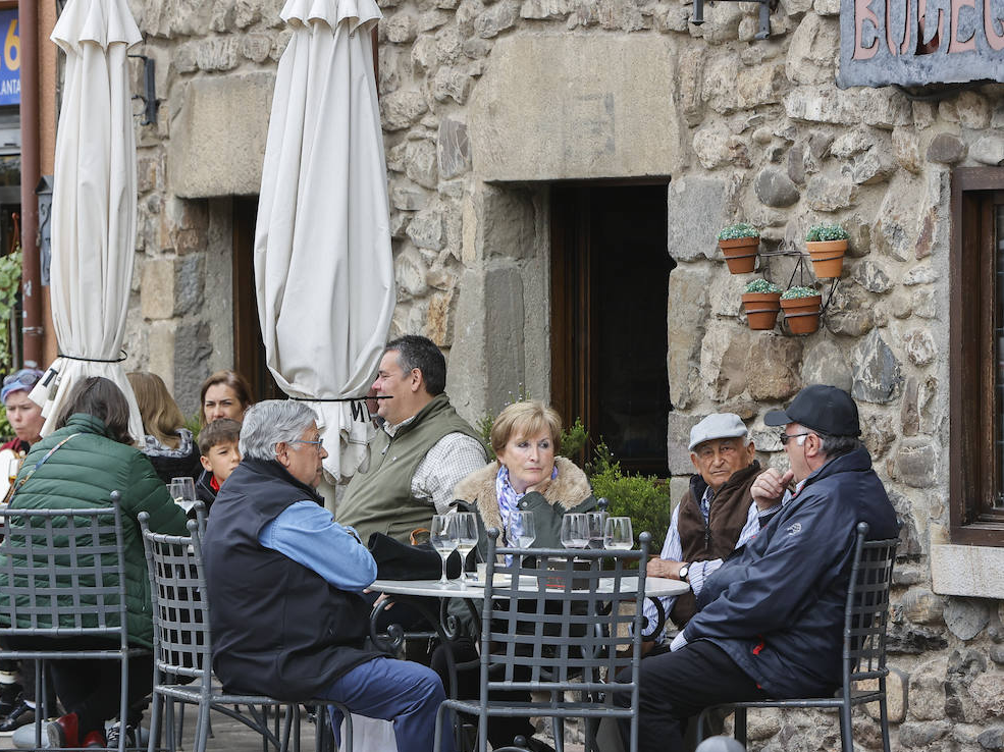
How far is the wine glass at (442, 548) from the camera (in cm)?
1287.5
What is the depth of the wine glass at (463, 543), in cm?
1285.2
